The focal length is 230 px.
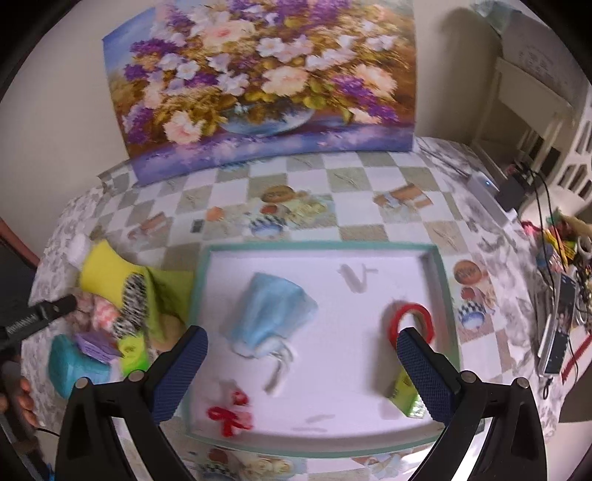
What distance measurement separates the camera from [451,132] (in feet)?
1.349

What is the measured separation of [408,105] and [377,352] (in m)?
0.415

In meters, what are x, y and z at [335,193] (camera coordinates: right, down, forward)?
(0.055, -0.104, 0.336)

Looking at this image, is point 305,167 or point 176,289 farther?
point 305,167

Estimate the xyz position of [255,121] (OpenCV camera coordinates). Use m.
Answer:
(-0.078, -0.245, 0.342)

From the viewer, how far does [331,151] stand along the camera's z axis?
388mm

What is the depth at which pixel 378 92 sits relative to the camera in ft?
0.991

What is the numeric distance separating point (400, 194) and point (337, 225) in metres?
0.127

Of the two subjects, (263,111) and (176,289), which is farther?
(263,111)

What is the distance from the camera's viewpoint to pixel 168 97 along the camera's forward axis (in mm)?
282

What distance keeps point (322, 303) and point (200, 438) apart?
0.691 feet

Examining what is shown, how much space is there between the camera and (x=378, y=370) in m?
0.214

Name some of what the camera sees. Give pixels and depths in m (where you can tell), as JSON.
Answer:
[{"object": "shallow tray", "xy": [442, 281], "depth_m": 0.233}, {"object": "blue face mask", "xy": [272, 315], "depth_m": 0.230}, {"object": "green packet", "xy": [402, 392], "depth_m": 0.176}, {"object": "red ribbon", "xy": [229, 414], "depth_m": 0.182}, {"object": "red tape roll", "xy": [411, 322]}]

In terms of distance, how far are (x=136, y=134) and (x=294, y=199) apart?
362 mm

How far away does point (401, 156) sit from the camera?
37.5 cm

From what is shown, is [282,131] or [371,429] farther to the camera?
[282,131]

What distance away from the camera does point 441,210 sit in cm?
31.0

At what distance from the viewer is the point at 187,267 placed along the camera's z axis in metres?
0.295
